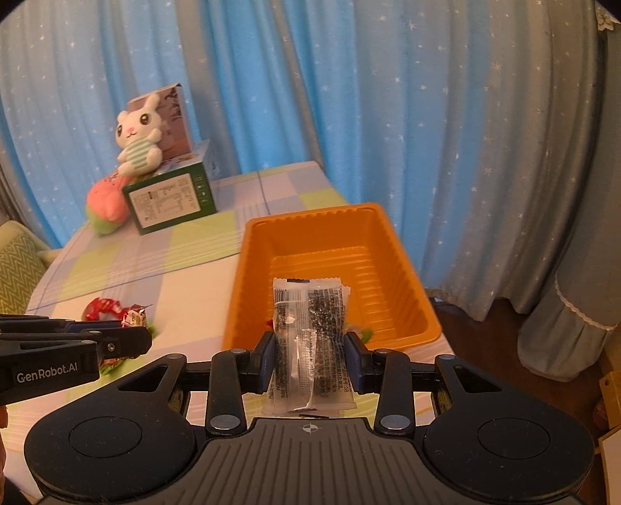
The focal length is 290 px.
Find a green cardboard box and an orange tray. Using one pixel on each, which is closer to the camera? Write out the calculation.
Green cardboard box: at (173, 195), depth ≈ 57.9 cm
Orange tray: at (352, 242), depth ≈ 47.0 cm
Comparison: 47.0 < 57.9
Closer: orange tray
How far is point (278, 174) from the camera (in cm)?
77.0
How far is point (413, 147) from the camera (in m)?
0.812
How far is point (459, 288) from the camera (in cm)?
118.0
